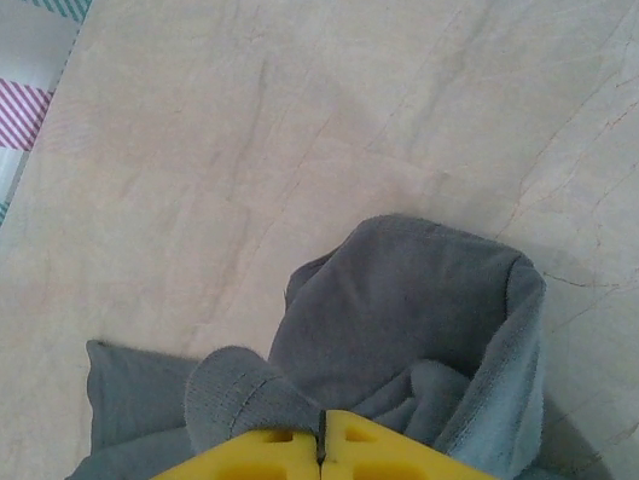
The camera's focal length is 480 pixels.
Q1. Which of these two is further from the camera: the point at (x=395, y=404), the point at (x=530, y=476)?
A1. The point at (x=395, y=404) is further away.

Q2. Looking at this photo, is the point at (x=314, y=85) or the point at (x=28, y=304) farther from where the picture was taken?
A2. The point at (x=28, y=304) is the more distant one.

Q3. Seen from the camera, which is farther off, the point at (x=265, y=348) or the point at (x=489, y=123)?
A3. The point at (x=265, y=348) is deeper.

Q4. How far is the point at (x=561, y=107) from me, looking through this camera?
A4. It's 20.1 cm away.

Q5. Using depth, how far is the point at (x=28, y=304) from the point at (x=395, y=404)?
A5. 49.3 cm

